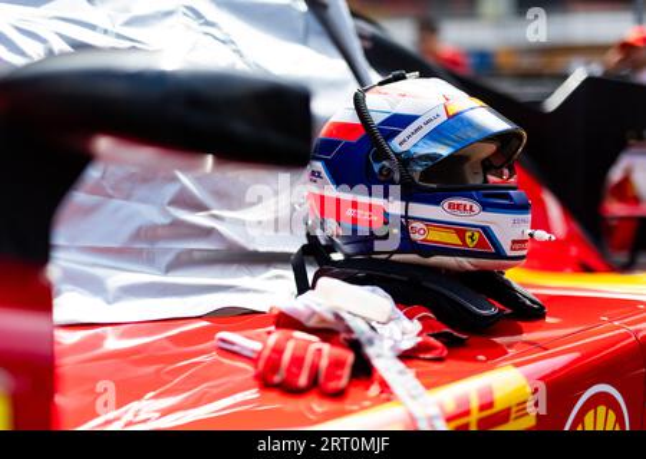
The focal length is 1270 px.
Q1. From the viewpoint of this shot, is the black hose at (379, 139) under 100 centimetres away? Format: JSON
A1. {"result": false}

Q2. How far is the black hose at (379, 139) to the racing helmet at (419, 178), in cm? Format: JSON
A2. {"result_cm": 8.0}

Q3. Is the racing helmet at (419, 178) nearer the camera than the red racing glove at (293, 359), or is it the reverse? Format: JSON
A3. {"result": "red racing glove"}

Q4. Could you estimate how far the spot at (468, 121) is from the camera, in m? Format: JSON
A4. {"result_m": 1.823}

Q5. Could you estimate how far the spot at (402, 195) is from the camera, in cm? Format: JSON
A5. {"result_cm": 182.2}

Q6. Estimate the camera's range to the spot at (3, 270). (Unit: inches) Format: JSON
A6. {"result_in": 50.0}

